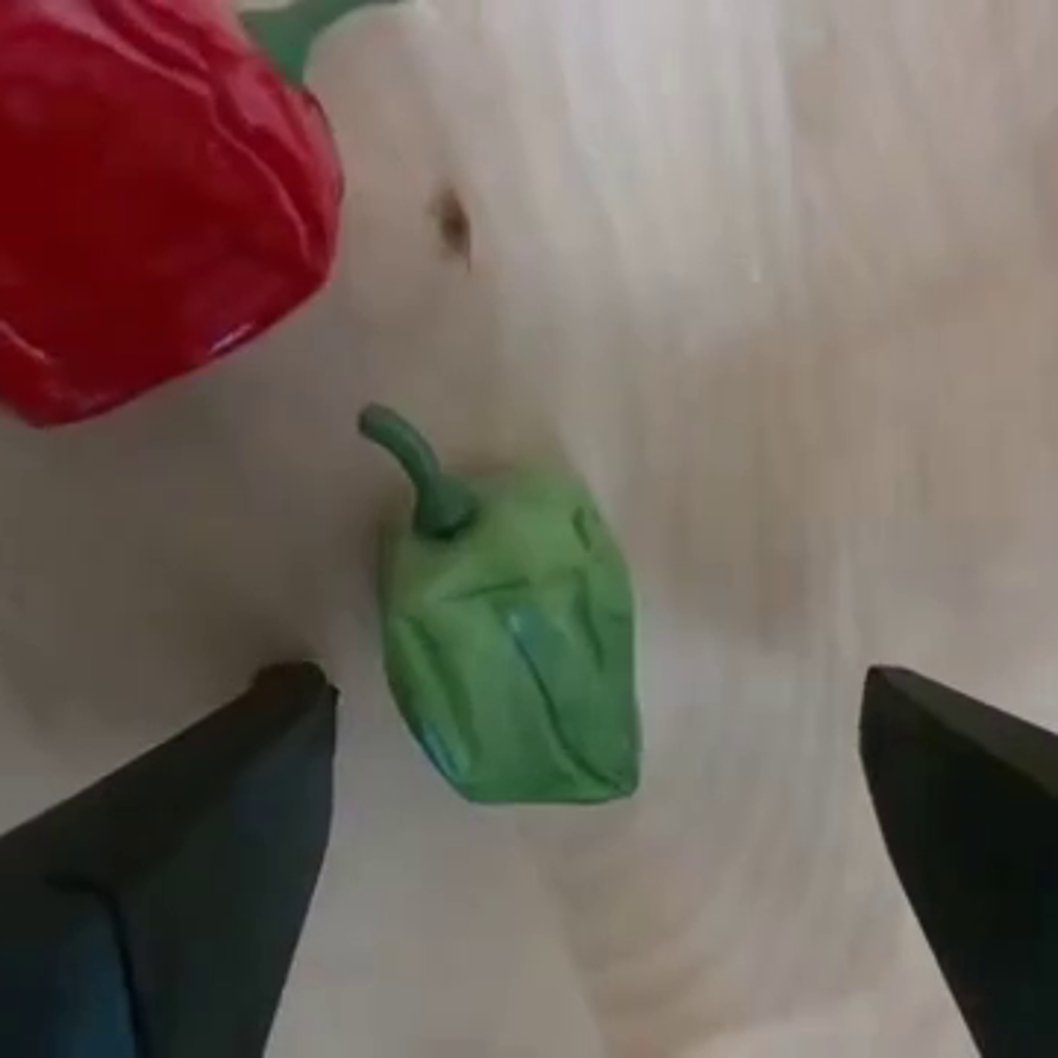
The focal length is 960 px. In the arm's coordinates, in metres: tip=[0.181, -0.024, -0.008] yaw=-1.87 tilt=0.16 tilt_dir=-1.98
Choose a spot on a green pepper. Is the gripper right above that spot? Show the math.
Green pepper: at (515, 653)
Spot straight below the gripper: (613, 696)
Error right in the picture ≈ -0.014 m
Error up in the picture ≈ 0.016 m
Picture right, in the arm's axes = (cos(yaw), sin(yaw)) = (cos(-1.87), sin(-1.87)) = (-0.295, -0.956)
Picture up, in the arm's axes = (-sin(yaw), cos(yaw)) = (0.956, -0.295)
Move = error right × picture right + error up × picture up = -0.014 × (-0.295, -0.956) + 0.016 × (0.956, -0.295) = (0.019, 0.009) m
Target = tip + move = (0.181, -0.024) + (0.019, 0.009) = (0.200, -0.015) m
Length of the move = √(0.019² + 0.009²) = 0.021 m
Lined up (within 0.02 m)? 0.021 ≥ 0.02, so no
